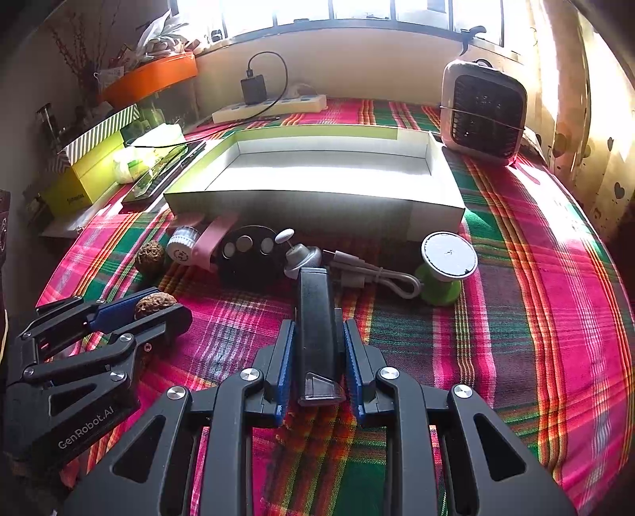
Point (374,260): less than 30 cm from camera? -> Yes.
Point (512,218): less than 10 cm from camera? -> No.
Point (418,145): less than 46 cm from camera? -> Yes.
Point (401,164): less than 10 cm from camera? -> No.
